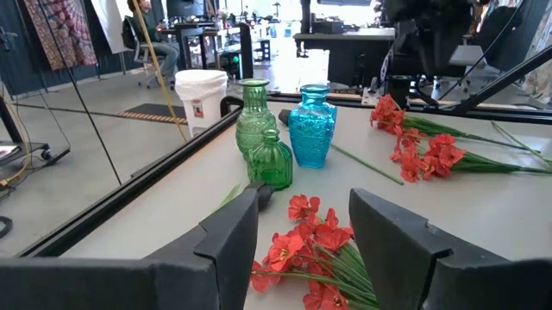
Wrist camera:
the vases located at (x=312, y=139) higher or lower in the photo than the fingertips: Higher.
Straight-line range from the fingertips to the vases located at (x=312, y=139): 13.0 in.
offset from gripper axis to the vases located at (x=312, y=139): Right 1.6 in, down 2.6 in.
